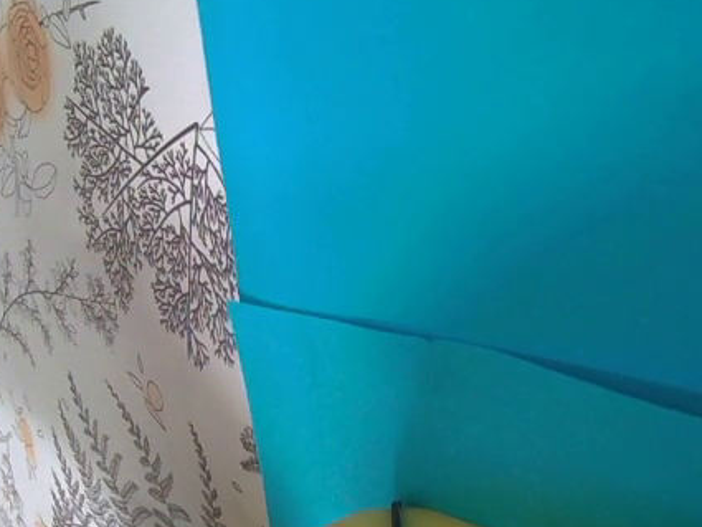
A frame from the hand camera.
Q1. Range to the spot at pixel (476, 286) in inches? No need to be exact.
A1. 3 inches

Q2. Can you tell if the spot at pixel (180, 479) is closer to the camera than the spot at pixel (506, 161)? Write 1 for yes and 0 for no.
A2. 0

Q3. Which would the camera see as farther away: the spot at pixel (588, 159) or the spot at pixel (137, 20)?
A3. The spot at pixel (137, 20)

